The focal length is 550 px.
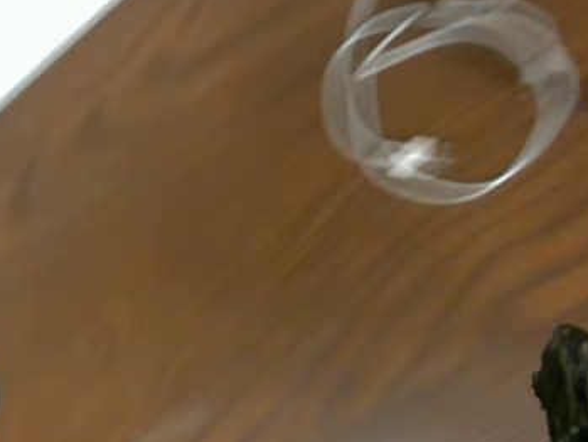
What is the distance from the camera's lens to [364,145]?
0.347 metres

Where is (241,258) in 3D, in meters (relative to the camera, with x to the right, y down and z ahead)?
(-0.036, 0.025, 0.373)

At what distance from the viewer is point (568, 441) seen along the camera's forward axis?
0.297 feet

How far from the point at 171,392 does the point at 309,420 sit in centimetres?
10.2

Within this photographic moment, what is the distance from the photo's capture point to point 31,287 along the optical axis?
0.438m

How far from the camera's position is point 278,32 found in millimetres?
371

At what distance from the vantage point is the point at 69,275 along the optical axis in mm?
424

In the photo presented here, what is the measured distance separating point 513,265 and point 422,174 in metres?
0.072

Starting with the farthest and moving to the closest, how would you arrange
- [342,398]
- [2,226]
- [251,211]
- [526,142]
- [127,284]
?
[2,226], [127,284], [251,211], [342,398], [526,142]

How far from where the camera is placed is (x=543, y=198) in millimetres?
312

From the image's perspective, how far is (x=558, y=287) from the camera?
30.8 centimetres

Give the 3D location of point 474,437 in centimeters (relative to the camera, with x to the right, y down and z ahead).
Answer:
(9.9, 12.0, 31.9)

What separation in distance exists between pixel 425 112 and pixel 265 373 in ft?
0.639

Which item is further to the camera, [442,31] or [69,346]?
[69,346]

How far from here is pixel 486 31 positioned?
0.325 m

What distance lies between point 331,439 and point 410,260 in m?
0.120

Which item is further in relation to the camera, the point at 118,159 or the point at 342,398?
the point at 118,159
